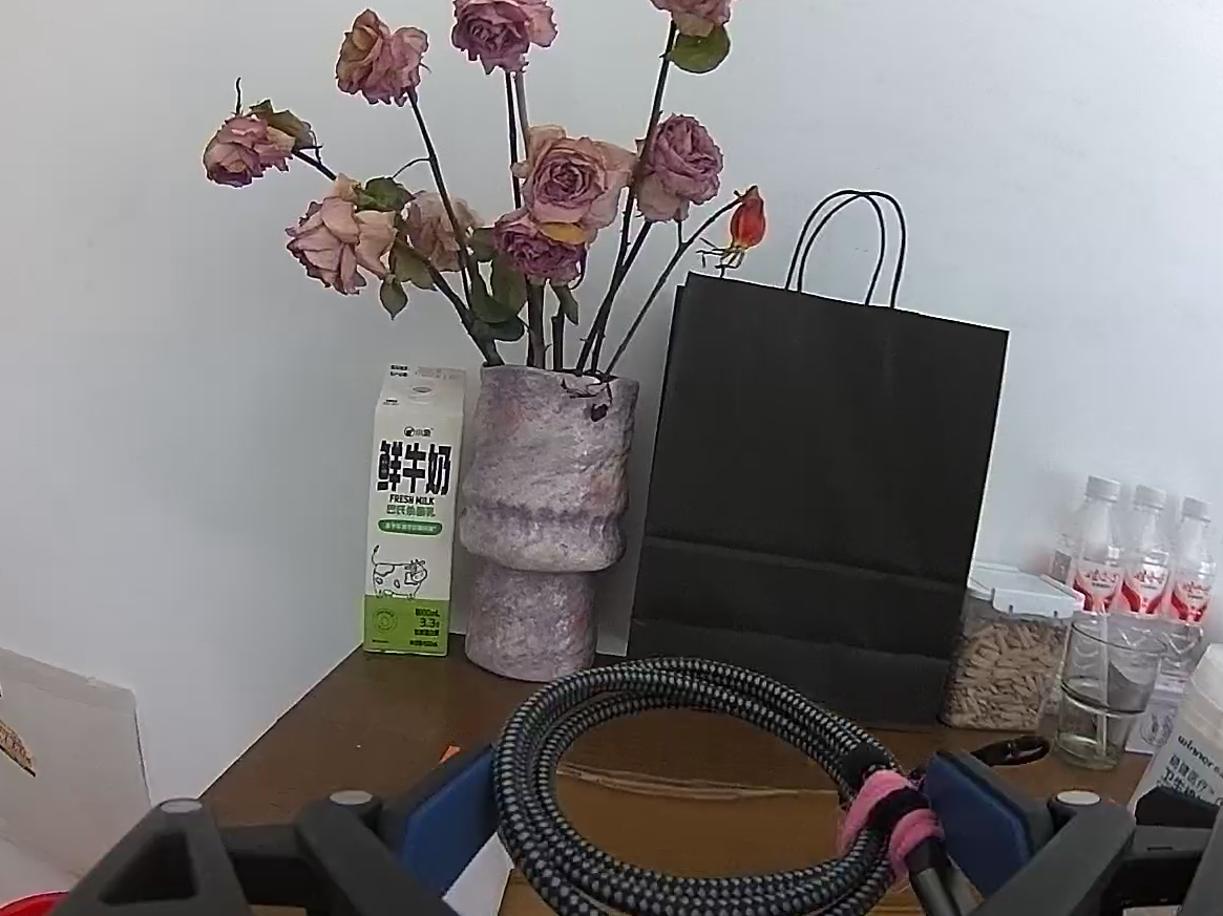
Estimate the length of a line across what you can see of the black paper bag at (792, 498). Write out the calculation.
Real span ≈ 25.4 cm
Endpoints: (650, 474), (978, 531)
Apparent span = √((978 − 650)² + (531 − 474)²) = 333 px
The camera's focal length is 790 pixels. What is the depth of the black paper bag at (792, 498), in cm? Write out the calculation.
Distance from the camera = focal length × real span / apparent span = 790 × 25.4 / 333 = 60.3 cm
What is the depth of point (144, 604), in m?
0.689
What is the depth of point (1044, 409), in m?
0.684
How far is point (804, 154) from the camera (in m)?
0.628
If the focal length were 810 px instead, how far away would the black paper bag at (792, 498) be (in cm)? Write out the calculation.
Distance from the camera = focal length × real span / apparent span = 810 × 25.4 / 333 = 61.8 cm
